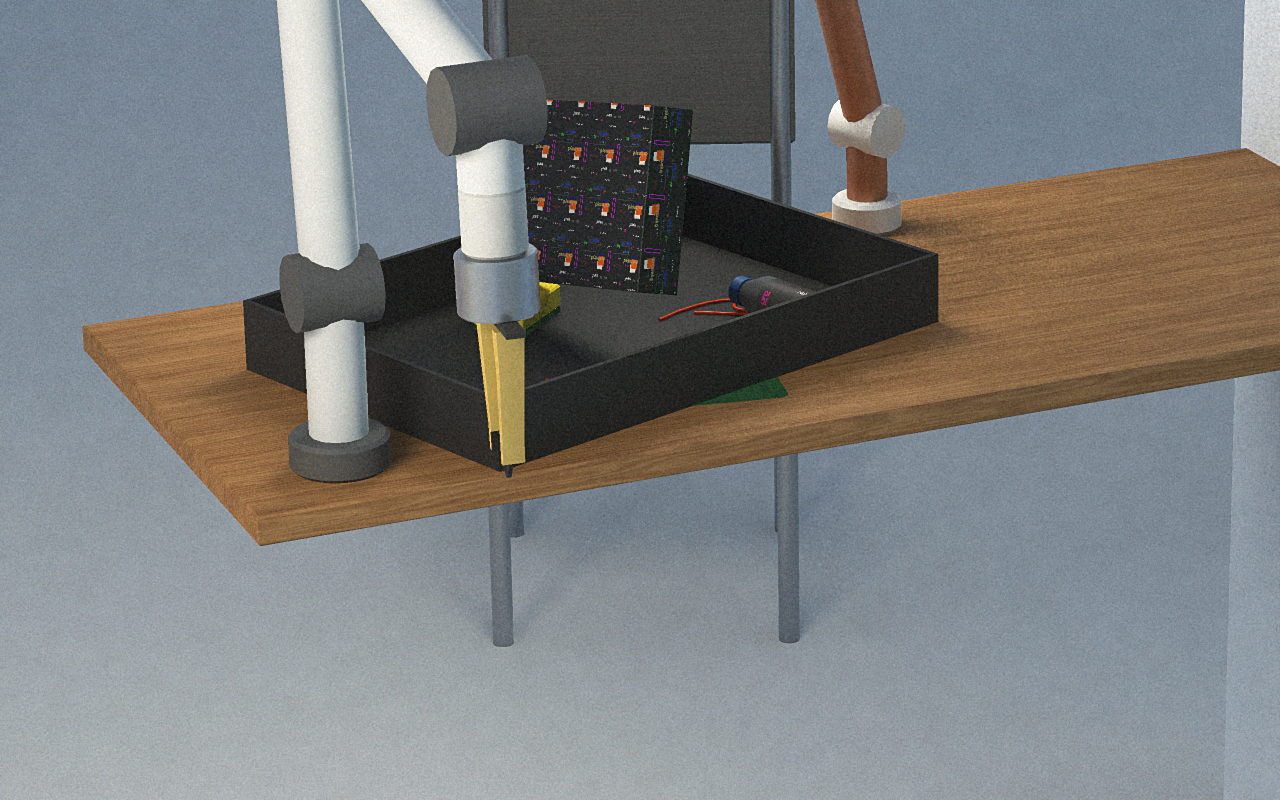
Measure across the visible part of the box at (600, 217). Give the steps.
Actual span ≈ 18.8 cm
Edge pixels: (594, 287), (610, 103)
Apparent span = √((610 - 594)² + (287 - 103)²) = 185 px
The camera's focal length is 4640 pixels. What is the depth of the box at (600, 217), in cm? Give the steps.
Depth = focal length × actual span / apparent span = 4640 × 18.8 / 185 = 471.5 cm
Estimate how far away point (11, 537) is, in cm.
655.3
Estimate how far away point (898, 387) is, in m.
4.662
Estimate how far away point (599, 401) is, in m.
4.535
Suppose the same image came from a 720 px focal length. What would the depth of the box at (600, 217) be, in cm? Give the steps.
Depth = focal length × actual span / apparent span = 720 × 18.8 / 185 = 73.2 cm
